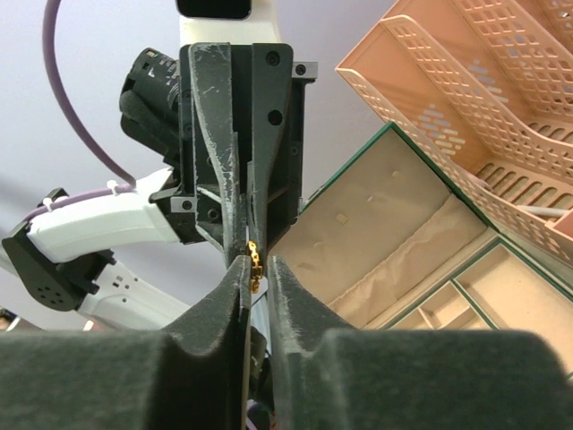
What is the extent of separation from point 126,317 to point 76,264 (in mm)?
86

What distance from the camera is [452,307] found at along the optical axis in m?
0.435

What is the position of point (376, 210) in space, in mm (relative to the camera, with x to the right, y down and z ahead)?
(103, -5, 456)

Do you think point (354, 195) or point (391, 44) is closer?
point (354, 195)

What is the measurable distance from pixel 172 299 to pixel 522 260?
39.1 centimetres

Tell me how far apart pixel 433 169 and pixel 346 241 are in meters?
0.125

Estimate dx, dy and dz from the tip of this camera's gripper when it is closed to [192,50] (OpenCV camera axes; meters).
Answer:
(-0.037, -0.101, 0.046)

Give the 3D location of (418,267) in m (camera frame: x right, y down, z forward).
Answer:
(0.154, 0.062, 0.464)

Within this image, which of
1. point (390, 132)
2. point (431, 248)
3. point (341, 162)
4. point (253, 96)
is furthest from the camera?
point (341, 162)

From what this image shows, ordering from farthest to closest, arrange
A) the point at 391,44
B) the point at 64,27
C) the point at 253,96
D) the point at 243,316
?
1. the point at 64,27
2. the point at 391,44
3. the point at 253,96
4. the point at 243,316

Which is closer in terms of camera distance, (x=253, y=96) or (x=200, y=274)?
(x=253, y=96)

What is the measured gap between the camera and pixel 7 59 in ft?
2.072

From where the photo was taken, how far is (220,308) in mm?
89

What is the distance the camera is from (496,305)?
40.2 centimetres

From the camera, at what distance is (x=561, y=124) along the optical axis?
0.542 metres

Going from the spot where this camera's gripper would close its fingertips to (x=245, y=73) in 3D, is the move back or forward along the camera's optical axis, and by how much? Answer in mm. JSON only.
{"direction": "forward", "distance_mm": 50}

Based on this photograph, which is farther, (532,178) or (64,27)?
(64,27)

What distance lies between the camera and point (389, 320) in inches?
18.49

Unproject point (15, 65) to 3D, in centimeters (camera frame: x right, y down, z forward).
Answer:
(-46.5, -25.6, 63.7)

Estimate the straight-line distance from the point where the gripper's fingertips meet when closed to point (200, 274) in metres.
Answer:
0.716

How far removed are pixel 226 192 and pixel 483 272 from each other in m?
0.367

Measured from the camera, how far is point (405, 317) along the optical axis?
0.459 meters

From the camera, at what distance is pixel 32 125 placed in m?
0.674

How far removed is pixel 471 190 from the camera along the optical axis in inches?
19.36

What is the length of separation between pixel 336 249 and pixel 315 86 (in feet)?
1.250

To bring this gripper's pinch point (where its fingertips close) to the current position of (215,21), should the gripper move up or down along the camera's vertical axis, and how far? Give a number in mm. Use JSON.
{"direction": "up", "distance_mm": 124}

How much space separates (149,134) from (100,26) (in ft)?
1.545
